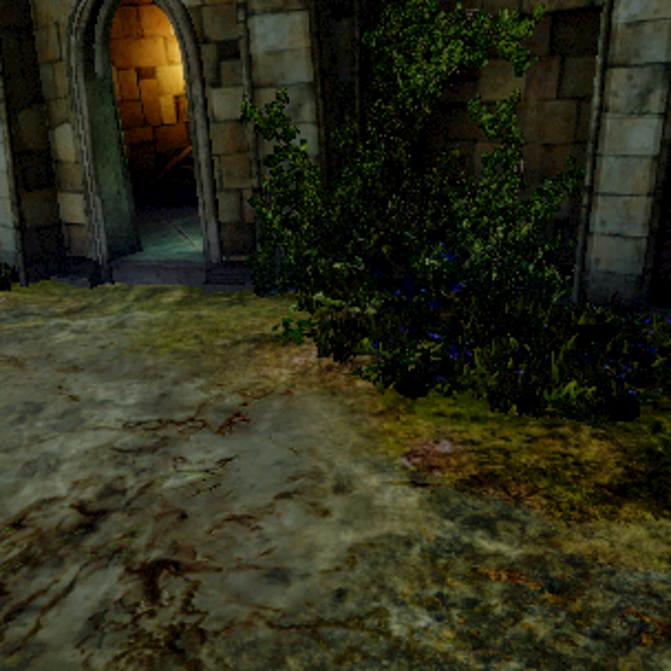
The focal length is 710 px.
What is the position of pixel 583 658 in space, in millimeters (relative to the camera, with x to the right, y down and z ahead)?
(1108, 1469, 3186)

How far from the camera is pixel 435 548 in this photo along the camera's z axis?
397 cm

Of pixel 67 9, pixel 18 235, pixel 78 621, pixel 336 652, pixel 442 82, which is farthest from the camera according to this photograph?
pixel 18 235

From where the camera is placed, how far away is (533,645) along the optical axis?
327 cm

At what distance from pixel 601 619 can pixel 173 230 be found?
1139cm

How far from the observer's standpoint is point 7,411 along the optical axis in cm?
600

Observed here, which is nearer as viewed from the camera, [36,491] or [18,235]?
[36,491]

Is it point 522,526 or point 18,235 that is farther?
point 18,235

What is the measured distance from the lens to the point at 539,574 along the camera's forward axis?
372 centimetres

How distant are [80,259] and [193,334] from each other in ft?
12.4

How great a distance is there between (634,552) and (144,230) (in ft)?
37.9

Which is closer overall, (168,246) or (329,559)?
(329,559)

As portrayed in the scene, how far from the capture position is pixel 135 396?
6147mm

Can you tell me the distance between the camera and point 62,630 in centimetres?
345

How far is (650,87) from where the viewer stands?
6.80m

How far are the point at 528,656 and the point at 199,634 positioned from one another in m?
1.56

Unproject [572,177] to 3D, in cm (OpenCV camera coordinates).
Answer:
(243, -161, 762)

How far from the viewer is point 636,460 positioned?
4724 mm

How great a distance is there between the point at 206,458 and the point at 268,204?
427 centimetres

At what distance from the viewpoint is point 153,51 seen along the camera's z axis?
16491 millimetres

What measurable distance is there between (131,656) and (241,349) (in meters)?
4.04

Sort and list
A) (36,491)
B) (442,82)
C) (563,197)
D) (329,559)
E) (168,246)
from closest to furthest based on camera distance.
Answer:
1. (329,559)
2. (36,491)
3. (563,197)
4. (442,82)
5. (168,246)

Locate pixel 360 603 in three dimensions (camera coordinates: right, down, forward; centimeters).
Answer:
(12, 139, 357)
